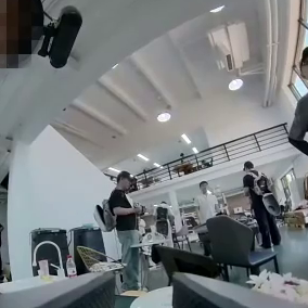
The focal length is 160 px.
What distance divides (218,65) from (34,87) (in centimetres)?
543.8

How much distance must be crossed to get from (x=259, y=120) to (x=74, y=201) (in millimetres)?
6686

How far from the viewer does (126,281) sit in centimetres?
164.2

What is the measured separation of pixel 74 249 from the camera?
2482 millimetres

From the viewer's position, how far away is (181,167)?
23.130ft

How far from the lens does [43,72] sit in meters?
1.59

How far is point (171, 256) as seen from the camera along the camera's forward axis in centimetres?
99.3

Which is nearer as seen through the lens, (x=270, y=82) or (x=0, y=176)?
(x=0, y=176)

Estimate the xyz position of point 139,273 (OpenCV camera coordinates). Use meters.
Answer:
(-0.164, 1.482, 1.682)

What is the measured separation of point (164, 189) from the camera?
678.6 cm

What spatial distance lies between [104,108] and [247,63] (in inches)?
211.65

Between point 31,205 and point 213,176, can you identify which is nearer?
point 31,205

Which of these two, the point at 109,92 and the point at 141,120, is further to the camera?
the point at 141,120

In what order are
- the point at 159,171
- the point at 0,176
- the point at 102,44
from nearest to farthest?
the point at 102,44
the point at 0,176
the point at 159,171

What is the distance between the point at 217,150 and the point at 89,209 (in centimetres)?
529.5

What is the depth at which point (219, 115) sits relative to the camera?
22.036ft

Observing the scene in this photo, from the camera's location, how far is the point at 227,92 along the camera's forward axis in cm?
668.6

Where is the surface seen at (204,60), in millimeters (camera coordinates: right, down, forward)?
(1689, -3188, 5327)

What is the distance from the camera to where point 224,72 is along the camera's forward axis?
18.905 feet

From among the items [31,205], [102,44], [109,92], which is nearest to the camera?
[102,44]

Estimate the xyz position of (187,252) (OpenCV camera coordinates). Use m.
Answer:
(0.235, 0.644, 0.958)

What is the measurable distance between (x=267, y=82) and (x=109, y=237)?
6591 mm

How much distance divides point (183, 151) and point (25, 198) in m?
7.04
